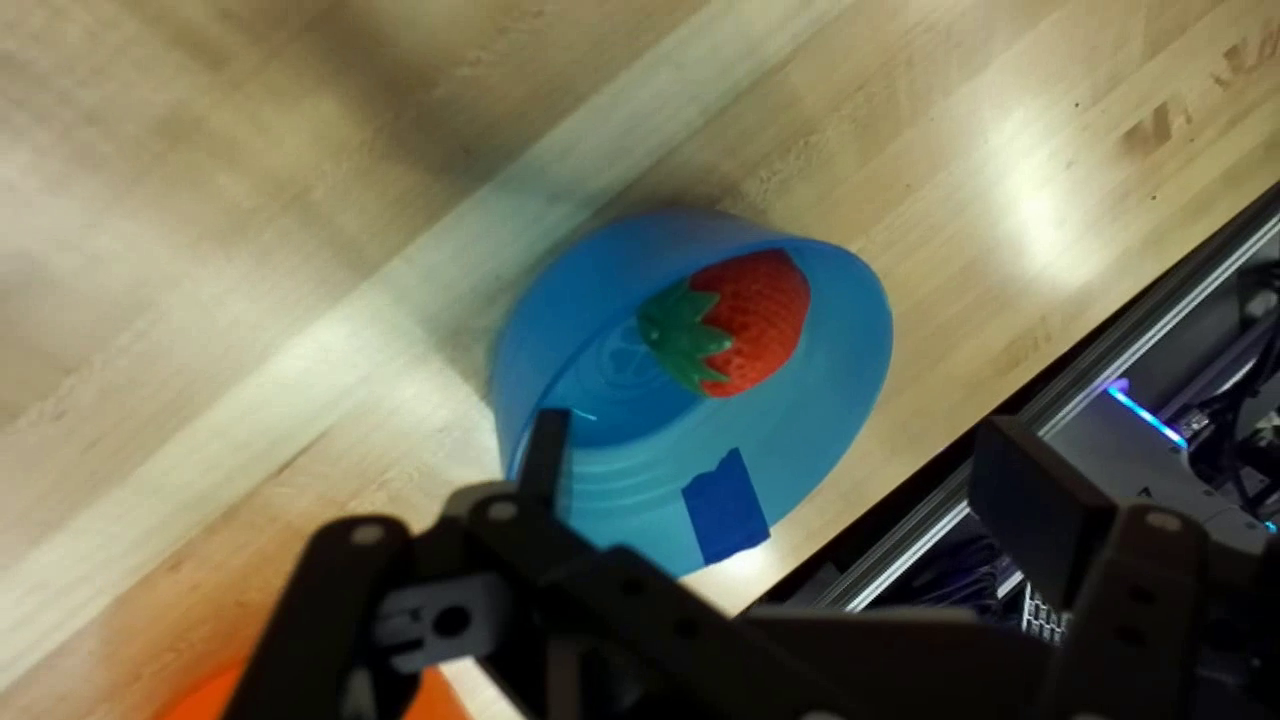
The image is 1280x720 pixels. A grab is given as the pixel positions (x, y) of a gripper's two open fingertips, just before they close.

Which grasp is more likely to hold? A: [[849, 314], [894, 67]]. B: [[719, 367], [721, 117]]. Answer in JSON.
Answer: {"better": "B", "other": "slips"}

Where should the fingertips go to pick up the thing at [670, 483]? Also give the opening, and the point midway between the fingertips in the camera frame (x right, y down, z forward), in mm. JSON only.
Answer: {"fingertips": [[611, 370], [850, 247]], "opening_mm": 85, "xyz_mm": [28, -16, 221]}

